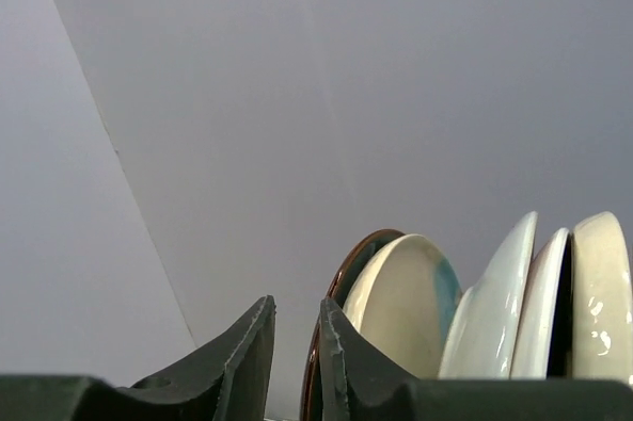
Does the end effector need a leftward or rightward shift to align with the white plate at pixel (603,343)?
(a) right (b) left
(a)
